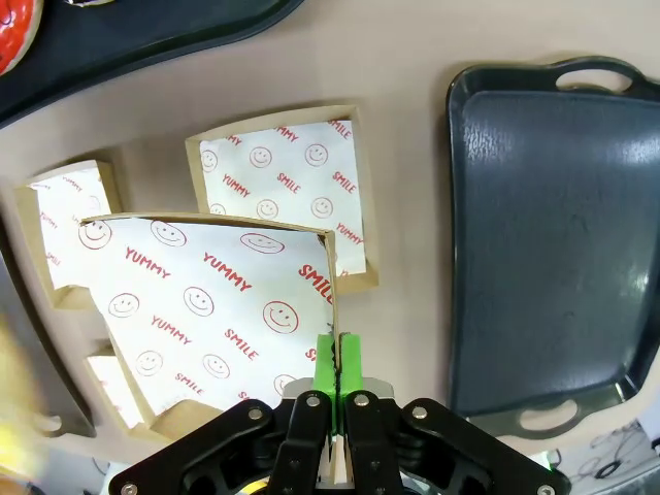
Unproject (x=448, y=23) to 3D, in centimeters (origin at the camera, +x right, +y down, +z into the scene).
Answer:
(8.9, -17.8, 23.8)

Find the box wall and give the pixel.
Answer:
[334,309]

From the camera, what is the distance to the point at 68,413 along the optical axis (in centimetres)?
43.5

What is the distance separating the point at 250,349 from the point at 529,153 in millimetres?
260

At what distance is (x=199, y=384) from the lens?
6.90 inches

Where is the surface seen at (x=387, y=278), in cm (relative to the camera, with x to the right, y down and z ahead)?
(5.0, 2.0, 32.9)

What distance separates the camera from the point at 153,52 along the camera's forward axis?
25.2 centimetres

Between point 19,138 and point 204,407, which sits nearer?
point 204,407

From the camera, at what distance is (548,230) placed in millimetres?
295

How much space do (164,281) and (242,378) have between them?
59 millimetres

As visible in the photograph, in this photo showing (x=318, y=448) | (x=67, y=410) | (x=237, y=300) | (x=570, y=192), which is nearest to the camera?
(x=318, y=448)

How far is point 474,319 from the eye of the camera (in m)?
0.336

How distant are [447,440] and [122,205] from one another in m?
0.333

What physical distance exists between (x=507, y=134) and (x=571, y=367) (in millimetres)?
282

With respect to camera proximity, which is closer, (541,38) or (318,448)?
(318,448)

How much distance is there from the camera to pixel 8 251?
33.1cm

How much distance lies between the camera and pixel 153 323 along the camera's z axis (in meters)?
0.163

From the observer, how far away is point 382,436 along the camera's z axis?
0.085 m
